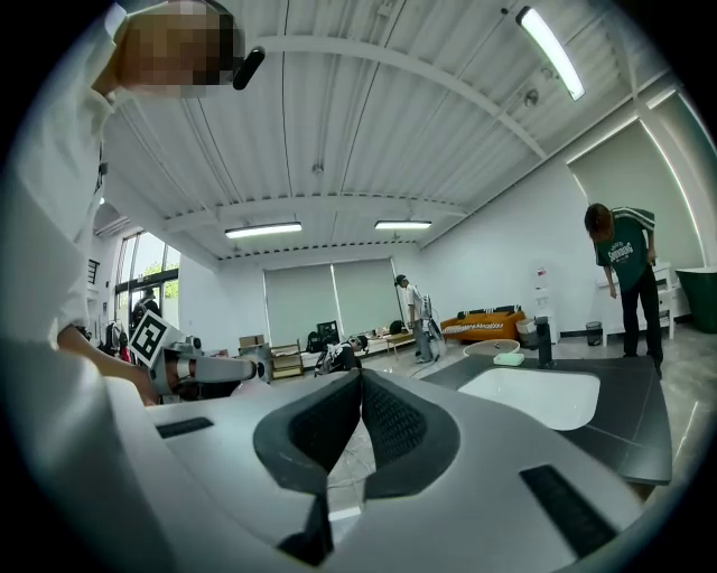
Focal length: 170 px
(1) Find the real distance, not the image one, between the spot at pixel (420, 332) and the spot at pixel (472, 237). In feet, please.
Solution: 7.9 feet.
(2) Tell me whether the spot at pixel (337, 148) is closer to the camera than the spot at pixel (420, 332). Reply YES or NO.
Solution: YES.
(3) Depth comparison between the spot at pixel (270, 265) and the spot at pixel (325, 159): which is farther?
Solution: The spot at pixel (270, 265).
